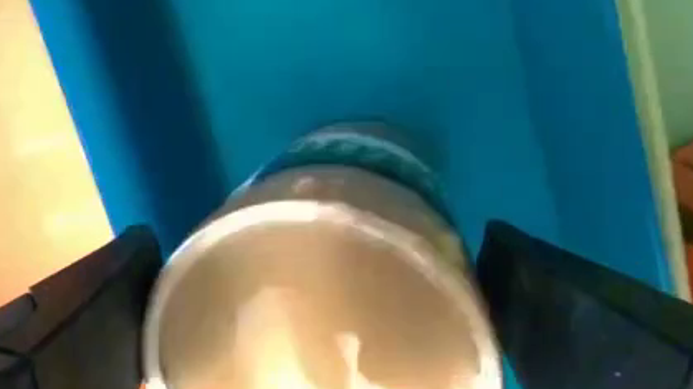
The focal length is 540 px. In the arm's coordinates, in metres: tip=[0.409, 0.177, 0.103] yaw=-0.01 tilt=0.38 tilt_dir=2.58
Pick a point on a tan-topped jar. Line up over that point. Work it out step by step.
Tan-topped jar: pixel (313, 318)
Going straight down, the gripper lands at: (319, 252)
Error right in the picture ≈ 0.006 m
Error up in the picture ≈ 0.000 m
Picture right, in the arm's axes = (cos(yaw), sin(yaw)) = (cos(-0.01), sin(-0.01)) = (1.000, -0.010)
Picture up, in the arm's axes = (-sin(yaw), cos(yaw)) = (0.010, 1.000)
Move = error right × picture right + error up × picture up = 0.006 × (1.000, -0.010) + 0.000 × (0.010, 1.000) = (0.006, 0.000) m
Goal = tip + move = (0.409, 0.177) + (0.006, 0.000) = (0.415, 0.177) m
Distance to move = √(0.006² + 0.000²) = 0.006 m
Lined up to begin with (within 0.02 m)? 0.006 < 0.02, so yes
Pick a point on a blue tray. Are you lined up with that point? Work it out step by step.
Blue tray: pixel (364, 4)
Going straight down, the gripper lands at: (319, 252)
Error right in the picture ≈ -0.005 m (measured parallel to the ground, though from here the point appears right of the landing spot)
Error up in the picture ≈ 0.059 m
Picture right, in the arm's axes = (cos(yaw), sin(yaw)) = (cos(-0.01), sin(-0.01)) = (1.000, -0.010)
Picture up, in the arm's axes = (-sin(yaw), cos(yaw)) = (0.010, 1.000)
Move = error right × picture right + error up × picture up = -0.005 × (1.000, -0.010) + 0.059 × (0.010, 1.000) = (-0.004, 0.059) m
Goal = tip + move = (0.409, 0.177) + (-0.004, 0.059) = (0.405, 0.236) m
Distance to move = √((-0.004)² + 0.059²) = 0.059 m
Lined up (within 0.02 m)? 0.059 ≥ 0.02, so no
